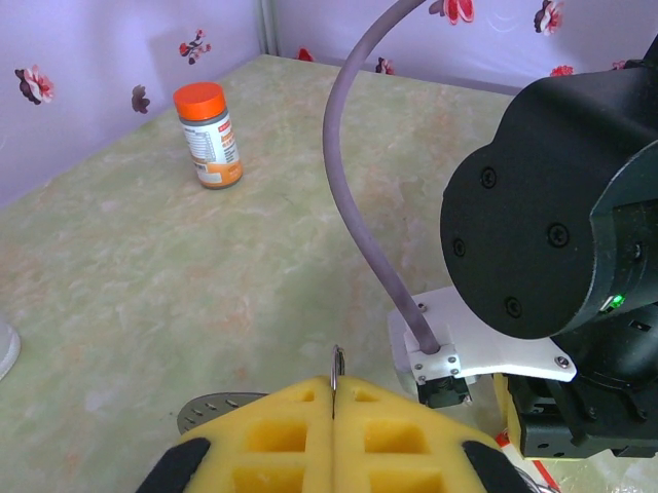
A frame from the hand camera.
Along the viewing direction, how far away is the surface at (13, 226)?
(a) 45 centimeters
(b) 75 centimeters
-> (a) 45 centimeters
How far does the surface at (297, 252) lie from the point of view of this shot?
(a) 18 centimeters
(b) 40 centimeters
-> (b) 40 centimeters
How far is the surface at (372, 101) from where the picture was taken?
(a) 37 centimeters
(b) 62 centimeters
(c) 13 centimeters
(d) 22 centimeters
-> (b) 62 centimeters
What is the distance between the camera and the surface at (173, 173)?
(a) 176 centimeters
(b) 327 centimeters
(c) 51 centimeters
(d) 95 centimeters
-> (c) 51 centimeters
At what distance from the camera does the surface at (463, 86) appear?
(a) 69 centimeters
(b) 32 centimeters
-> (a) 69 centimeters
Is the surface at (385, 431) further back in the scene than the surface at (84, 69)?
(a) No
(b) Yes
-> (a) No
